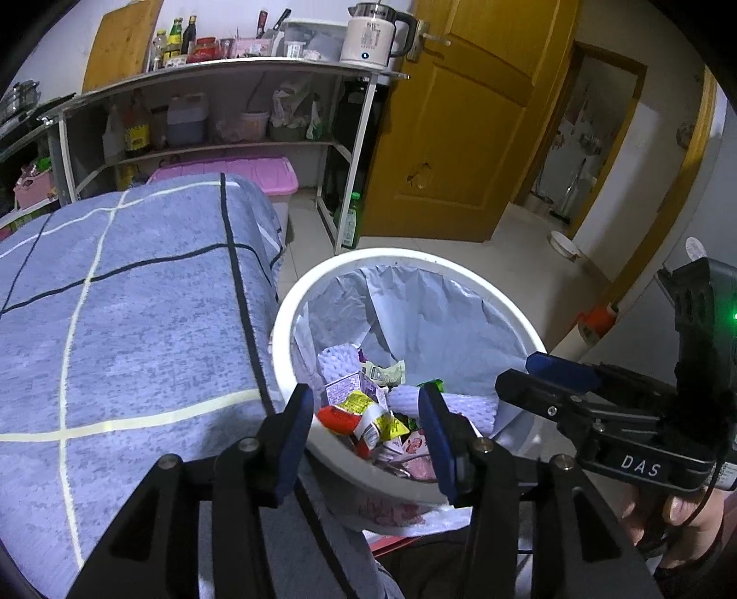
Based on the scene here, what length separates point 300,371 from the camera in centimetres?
19.6

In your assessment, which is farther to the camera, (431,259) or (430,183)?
(430,183)

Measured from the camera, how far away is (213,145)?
79.5 cm

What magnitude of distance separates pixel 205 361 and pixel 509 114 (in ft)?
4.630

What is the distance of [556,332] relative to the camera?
3.691 ft

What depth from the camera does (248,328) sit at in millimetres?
186

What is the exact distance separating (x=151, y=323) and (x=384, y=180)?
106.6cm

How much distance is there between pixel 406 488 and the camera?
5.35 inches

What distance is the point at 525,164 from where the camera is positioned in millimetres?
1148

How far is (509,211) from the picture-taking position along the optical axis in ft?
6.881

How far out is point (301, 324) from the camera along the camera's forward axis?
0.226 m

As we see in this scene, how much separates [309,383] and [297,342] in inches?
1.36

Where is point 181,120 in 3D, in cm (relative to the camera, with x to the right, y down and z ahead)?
(-67.0, -71.8, 68.6)

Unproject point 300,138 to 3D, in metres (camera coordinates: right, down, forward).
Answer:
(-0.252, -0.700, 0.933)

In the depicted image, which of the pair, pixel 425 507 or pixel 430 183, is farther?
pixel 430 183

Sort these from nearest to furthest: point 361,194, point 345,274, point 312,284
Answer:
point 312,284 → point 345,274 → point 361,194

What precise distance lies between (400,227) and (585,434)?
4.110 feet

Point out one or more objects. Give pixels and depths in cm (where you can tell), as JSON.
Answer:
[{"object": "pink storage box", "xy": [259, 178]}, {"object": "white round bin", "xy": [286, 322], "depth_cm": 20.0}, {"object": "green bottle", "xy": [351, 221], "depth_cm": 105.7}, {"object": "yellow door", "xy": [459, 138], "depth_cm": 97.6}, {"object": "white kettle", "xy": [373, 38]}, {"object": "blue checked cloth", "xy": [138, 300], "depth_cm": 17.6}]
